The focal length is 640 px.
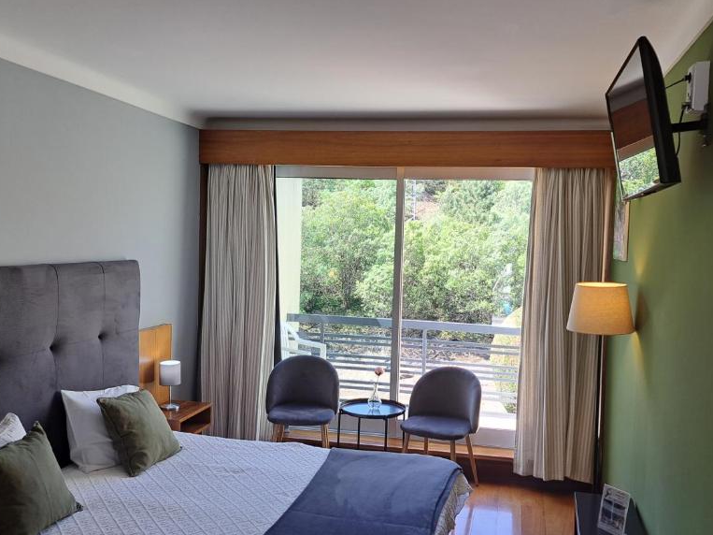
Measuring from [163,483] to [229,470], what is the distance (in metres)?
0.34

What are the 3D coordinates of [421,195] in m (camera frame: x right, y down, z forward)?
(0.52, -0.57, 5.04)

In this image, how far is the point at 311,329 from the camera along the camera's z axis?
17.5 ft

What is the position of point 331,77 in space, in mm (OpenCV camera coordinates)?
(-139, -1062, 3586)

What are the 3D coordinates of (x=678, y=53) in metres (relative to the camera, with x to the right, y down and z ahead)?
(1.41, -0.93, 2.77)

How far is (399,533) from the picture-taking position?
274 cm

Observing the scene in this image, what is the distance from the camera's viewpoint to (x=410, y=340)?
17.1ft

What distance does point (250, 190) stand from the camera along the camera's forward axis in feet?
16.8

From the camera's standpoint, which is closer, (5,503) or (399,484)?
(5,503)

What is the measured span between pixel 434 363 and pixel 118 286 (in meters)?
2.52

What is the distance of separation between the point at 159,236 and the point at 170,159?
1.89 ft

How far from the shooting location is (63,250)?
3.60 meters

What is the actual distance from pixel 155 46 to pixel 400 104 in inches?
66.1

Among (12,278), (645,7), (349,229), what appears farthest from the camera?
(349,229)

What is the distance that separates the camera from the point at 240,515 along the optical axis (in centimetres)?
289

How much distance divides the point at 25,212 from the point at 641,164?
2901 mm

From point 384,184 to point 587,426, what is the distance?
7.78 feet

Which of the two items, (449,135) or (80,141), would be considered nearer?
(80,141)

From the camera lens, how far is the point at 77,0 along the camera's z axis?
256 centimetres

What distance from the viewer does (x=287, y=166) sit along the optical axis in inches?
207

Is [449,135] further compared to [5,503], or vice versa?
[449,135]

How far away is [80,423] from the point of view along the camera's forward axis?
3351mm

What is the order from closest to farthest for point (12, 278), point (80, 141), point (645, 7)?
point (645, 7) < point (12, 278) < point (80, 141)
